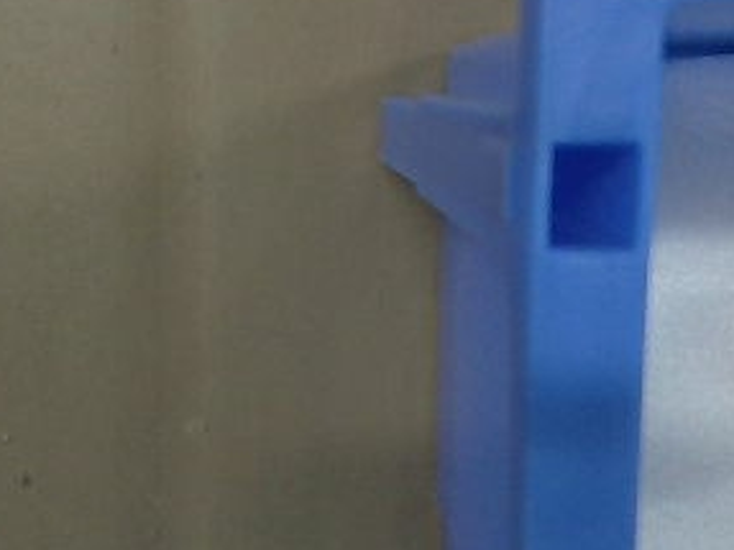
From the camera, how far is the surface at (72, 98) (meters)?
0.237

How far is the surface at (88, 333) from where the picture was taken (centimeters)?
24.5

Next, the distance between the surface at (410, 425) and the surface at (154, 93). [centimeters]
8.8

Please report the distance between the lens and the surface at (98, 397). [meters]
0.248

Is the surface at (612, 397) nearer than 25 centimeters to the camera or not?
Yes.

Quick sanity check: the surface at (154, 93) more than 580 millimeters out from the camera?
No.

